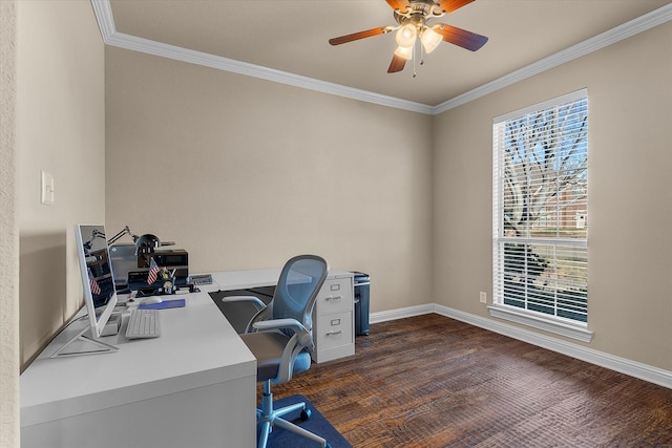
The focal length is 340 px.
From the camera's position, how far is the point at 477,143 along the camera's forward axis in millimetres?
3934

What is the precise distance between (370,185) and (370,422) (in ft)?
8.52

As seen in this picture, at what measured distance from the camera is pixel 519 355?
308 cm

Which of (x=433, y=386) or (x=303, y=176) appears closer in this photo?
(x=433, y=386)

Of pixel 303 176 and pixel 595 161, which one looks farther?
pixel 303 176

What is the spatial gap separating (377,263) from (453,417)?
2118mm

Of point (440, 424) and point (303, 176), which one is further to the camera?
point (303, 176)

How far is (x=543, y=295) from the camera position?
130 inches

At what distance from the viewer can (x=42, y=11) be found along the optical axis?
1318 mm

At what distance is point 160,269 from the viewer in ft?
7.50

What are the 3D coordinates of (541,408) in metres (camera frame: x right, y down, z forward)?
(1.35, 1.21, 2.23)

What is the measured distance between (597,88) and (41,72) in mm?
3733

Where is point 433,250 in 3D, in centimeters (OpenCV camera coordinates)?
(130, 35, 455)

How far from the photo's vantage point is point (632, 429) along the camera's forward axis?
6.56ft

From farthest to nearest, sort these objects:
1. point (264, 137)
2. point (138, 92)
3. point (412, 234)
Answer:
point (412, 234)
point (264, 137)
point (138, 92)

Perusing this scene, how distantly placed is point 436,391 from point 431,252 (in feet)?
7.59

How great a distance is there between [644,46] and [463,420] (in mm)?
3042

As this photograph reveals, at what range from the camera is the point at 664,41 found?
8.13 feet

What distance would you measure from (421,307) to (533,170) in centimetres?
210

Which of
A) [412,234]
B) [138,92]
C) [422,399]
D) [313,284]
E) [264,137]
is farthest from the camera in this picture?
[412,234]

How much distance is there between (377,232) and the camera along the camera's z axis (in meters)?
4.11

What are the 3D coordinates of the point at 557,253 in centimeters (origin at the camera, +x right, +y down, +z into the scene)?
(210, 28, 322)

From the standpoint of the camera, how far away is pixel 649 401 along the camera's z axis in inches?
90.1
